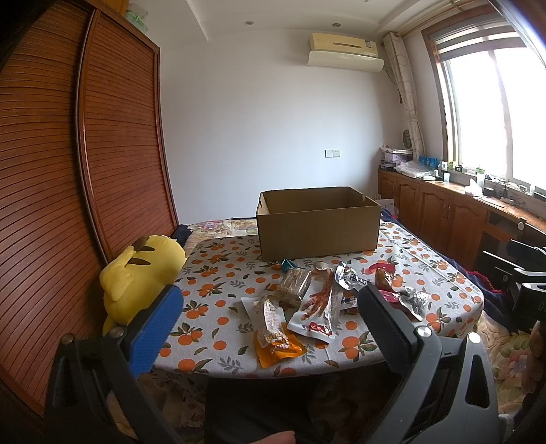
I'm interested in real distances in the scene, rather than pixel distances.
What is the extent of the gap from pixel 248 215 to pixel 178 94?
1611mm

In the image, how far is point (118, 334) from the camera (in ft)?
0.20

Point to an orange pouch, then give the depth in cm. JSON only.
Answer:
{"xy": [276, 341], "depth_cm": 26.4}

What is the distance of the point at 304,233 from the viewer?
0.48 m

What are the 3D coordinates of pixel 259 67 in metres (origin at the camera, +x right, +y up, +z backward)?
(-0.130, 1.683, -1.749)

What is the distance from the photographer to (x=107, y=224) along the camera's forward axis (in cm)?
63.1

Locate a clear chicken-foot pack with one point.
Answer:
[317,307]

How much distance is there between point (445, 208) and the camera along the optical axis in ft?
3.96

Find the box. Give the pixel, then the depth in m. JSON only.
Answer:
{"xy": [317, 232], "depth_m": 0.478}

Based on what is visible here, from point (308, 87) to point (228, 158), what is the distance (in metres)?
1.17

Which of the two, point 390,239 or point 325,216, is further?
point 390,239

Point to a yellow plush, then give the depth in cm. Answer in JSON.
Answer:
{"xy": [136, 276], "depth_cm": 55.9}

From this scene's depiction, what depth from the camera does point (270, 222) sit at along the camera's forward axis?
1.532 feet

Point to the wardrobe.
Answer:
(51, 171)

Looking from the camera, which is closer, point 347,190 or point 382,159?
point 347,190

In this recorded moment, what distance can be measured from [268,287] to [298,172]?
1.94m

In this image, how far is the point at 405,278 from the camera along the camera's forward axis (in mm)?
375

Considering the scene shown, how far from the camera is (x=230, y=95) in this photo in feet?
6.09

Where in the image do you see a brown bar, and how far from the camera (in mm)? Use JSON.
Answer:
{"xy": [293, 281], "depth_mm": 369}

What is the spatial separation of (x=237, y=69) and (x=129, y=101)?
1.50 m

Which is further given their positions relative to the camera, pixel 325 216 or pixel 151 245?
pixel 151 245

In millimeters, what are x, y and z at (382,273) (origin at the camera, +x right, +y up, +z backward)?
(212, -90, -355)

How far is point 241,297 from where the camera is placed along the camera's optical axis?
376 millimetres
